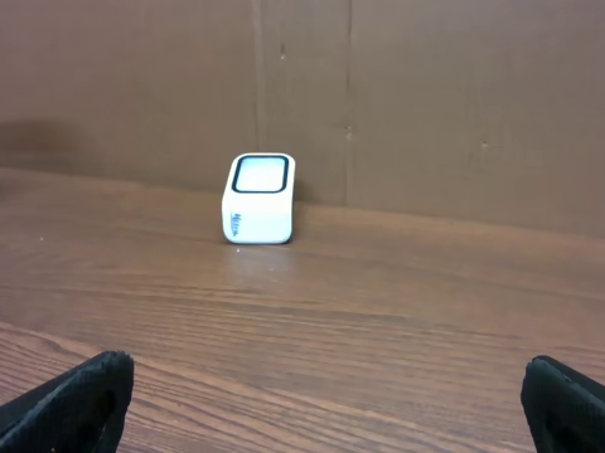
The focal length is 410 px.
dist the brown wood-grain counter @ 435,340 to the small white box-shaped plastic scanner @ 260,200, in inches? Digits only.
10.7

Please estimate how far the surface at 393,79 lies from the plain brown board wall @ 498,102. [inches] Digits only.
5.6

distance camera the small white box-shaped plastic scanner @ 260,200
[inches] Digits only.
20.6

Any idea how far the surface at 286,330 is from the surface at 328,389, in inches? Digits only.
3.1

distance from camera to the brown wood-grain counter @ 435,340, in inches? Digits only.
14.3

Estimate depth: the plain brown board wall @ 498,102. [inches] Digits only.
20.4

